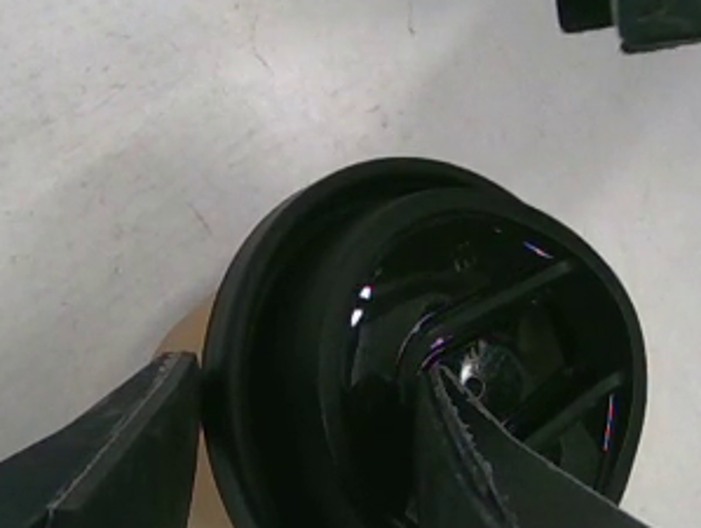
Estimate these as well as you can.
**Question:** which one is more distant the lid at (x=385, y=336) or the point at (x=683, y=141)
**Answer:** point at (x=683, y=141)

**Question:** Say which is nearer to the lens: the point at (x=322, y=402) or the point at (x=80, y=26).
**Answer:** point at (x=322, y=402)

**Question:** the camera and the point at (x=216, y=435) less than 3 in apart? Return a boolean.
**Answer:** false

**Question:** What's the depth of the point at (x=369, y=423) in this frame (inches)? No need to be exact. Number only.
**Answer:** 6

**Question:** What is the distance between the camera and the point at (x=570, y=336) (inches)? No need to be exact. Number only.
**Answer:** 7

**Question:** So is the point at (x=434, y=325) further from the camera than 10 in, would you say? Return a boolean.
**Answer:** false

**Question:** dist the point at (x=80, y=26) to the lid at (x=385, y=336) (inches)? No need to be exact. Number only.
**Answer:** 6

